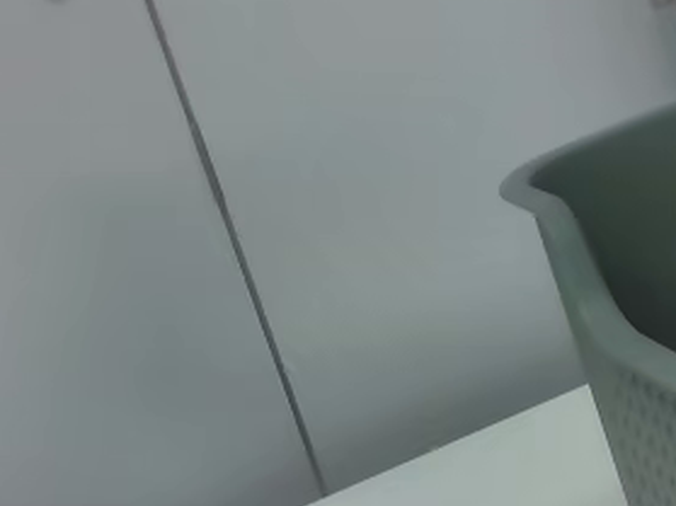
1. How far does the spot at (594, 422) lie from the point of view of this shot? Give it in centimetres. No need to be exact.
77 cm
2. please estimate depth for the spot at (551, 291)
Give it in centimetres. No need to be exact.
84 cm
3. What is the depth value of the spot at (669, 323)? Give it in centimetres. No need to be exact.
51 cm
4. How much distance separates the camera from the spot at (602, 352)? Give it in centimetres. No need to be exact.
41 cm
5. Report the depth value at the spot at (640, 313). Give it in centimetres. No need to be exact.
51 cm
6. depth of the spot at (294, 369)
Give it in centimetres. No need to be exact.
81 cm
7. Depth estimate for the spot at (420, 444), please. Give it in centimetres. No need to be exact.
83 cm
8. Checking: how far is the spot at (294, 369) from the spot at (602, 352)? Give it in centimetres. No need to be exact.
41 cm
